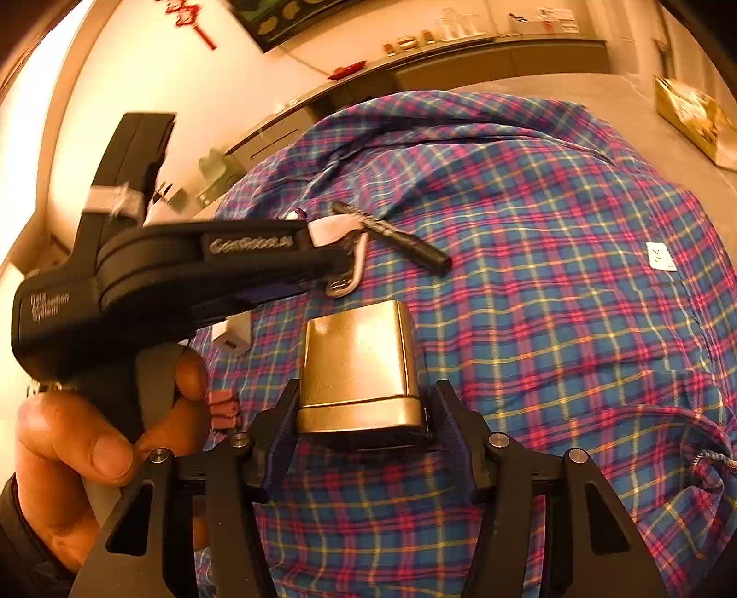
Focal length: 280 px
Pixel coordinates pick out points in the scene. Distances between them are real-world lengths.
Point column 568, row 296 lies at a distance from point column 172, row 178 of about 2.850 metres.
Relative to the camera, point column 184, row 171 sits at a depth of 1.850 metres.
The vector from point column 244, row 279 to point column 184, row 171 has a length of 2.648 metres.
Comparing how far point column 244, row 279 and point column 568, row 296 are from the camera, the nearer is point column 244, row 279.
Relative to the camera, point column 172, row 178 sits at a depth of 1.898 metres.
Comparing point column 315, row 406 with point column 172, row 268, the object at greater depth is point column 315, row 406.
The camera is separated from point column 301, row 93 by 1.356 metres.
